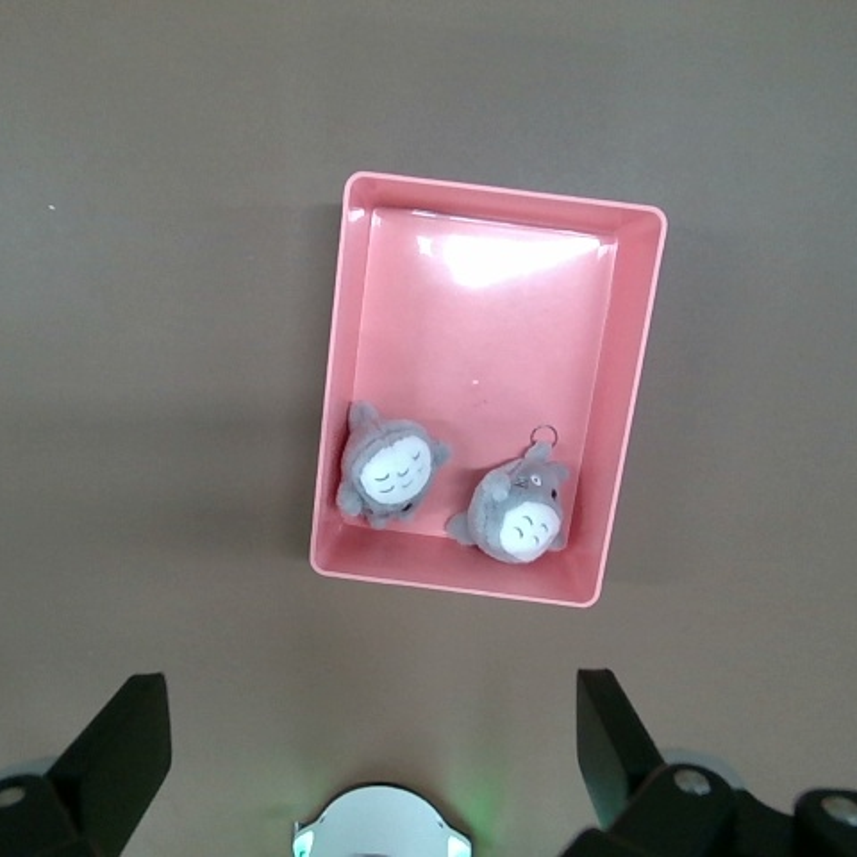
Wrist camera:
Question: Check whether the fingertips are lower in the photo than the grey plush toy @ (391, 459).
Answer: Yes.

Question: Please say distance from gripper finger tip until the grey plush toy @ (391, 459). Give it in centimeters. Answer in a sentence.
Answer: The fingertips are 42.6 centimeters from the grey plush toy @ (391, 459).

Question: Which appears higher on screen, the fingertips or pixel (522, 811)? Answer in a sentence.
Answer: The fingertips are higher in the image.

